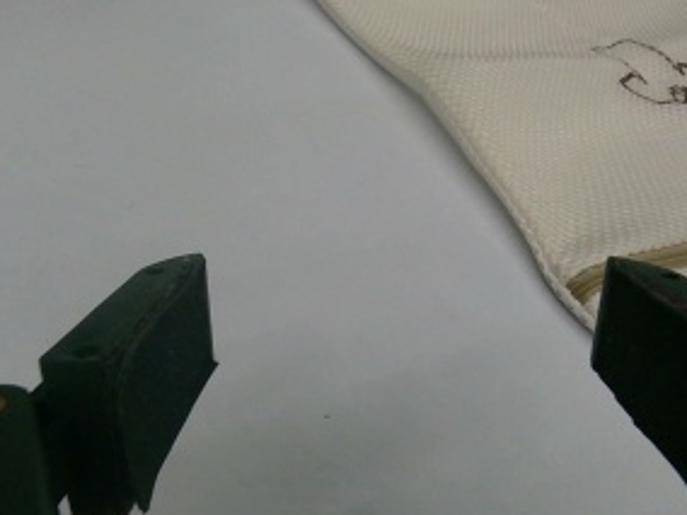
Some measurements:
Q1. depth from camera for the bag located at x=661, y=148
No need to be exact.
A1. Approx. 0.25 m.

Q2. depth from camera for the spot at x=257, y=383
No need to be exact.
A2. Approx. 0.16 m.

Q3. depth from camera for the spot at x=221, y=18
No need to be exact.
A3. Approx. 0.30 m.

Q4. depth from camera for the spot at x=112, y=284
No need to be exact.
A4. Approx. 0.18 m.

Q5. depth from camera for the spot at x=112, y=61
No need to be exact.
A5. Approx. 0.26 m.

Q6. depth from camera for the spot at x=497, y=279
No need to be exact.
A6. Approx. 0.19 m.

